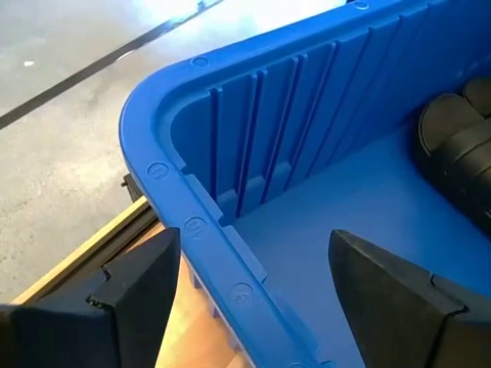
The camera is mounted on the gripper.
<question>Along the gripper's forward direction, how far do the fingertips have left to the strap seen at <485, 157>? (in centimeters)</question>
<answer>16.0</answer>
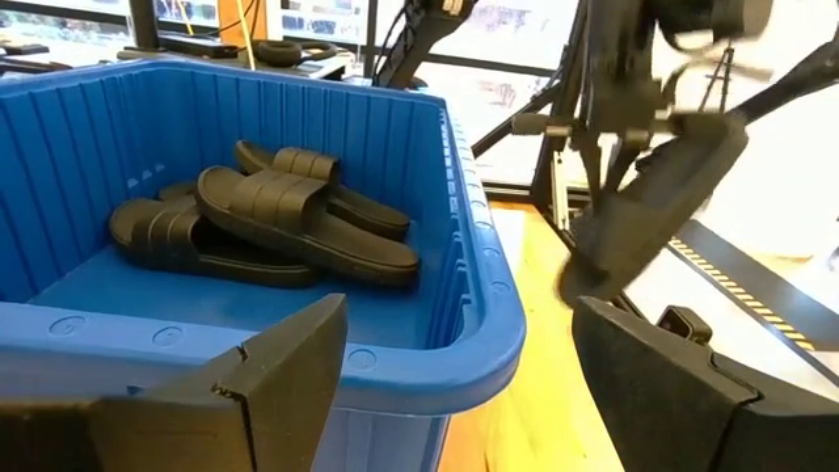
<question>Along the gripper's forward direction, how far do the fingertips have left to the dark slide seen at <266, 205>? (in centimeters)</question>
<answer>34.4</answer>
